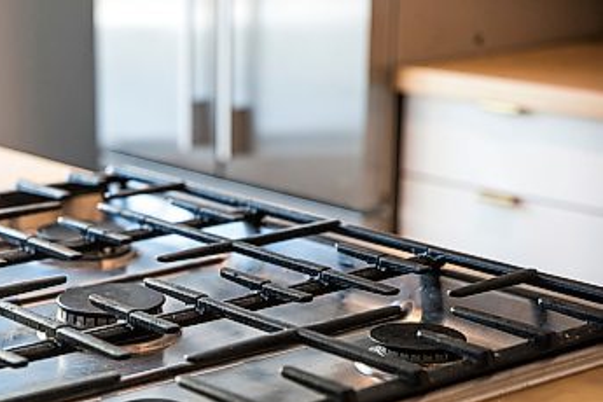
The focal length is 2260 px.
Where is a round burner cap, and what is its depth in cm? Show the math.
Pixel: (117, 292)
Endpoints: (58, 310), (163, 296)
Size in the image = √((163 - 58)² + (310 - 296)²) = 106 px
Actual size ≈ 8.9 cm
Depth = focal length × actual size / size in the image = 2260 × 8.9 / 106 = 189.8 cm
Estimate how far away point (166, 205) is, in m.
2.344
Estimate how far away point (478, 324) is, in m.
1.907
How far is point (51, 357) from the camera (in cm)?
180.9
